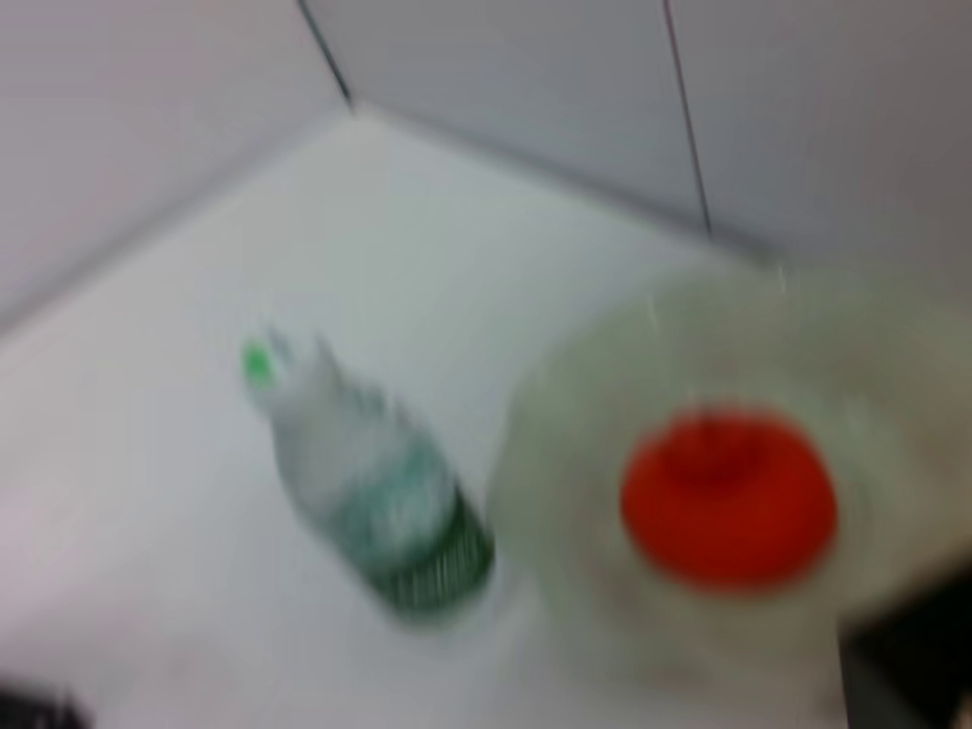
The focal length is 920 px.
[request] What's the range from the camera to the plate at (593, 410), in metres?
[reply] 0.429 metres
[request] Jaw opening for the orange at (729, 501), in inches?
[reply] 3.2 inches
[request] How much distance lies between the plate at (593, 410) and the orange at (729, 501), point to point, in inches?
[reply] 3.5 inches
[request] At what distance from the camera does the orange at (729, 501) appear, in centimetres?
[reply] 35.8 centimetres
